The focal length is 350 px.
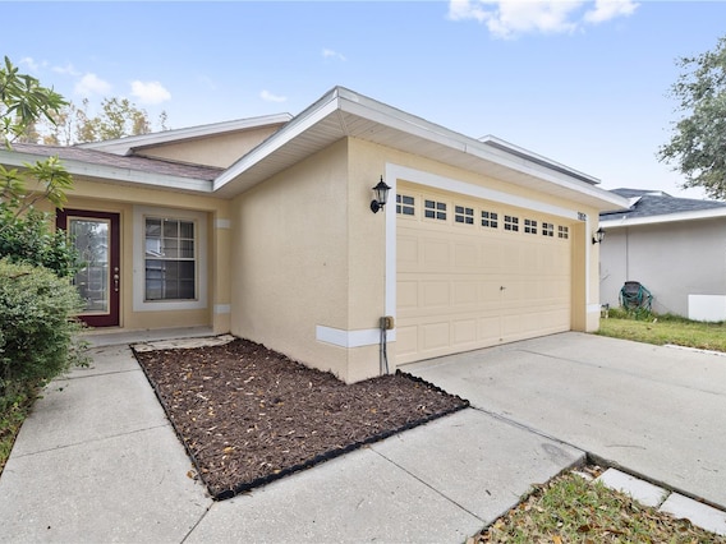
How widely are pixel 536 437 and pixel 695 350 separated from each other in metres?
5.03

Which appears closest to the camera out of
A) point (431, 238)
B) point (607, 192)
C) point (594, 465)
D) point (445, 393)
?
point (594, 465)

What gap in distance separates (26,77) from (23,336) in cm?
214

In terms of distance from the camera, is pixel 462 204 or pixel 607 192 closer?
pixel 462 204

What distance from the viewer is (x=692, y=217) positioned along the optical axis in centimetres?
861

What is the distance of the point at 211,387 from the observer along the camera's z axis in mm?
3745

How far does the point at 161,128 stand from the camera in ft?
66.9

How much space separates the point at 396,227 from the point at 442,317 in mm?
1512

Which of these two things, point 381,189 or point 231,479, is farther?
point 381,189

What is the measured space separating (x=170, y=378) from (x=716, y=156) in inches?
755

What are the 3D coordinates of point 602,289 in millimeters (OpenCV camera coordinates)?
(7398, 518, 10693)

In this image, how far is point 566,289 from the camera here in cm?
724

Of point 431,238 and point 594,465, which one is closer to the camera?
point 594,465

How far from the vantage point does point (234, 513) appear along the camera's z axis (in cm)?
188

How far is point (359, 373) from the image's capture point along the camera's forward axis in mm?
3936

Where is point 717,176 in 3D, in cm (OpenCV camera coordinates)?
(1406, -379, 1369)

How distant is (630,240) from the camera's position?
10.1 metres

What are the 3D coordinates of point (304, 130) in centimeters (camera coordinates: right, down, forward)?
(-62, -151, 371)

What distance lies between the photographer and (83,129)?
18.4 m

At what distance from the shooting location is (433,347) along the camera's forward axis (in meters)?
4.91

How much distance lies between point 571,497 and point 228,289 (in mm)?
6131

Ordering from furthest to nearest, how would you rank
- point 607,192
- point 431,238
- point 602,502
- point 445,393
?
point 607,192 > point 431,238 > point 445,393 > point 602,502

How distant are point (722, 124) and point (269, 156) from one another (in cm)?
1745
